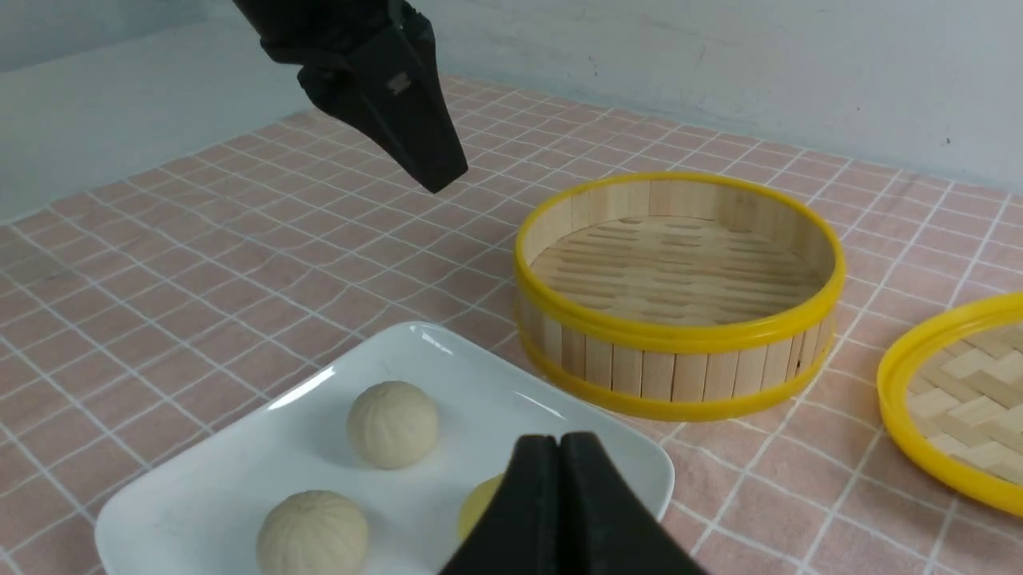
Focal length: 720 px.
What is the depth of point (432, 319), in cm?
56.2
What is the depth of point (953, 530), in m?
0.376
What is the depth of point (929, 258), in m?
0.598
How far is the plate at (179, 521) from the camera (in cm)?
39.5
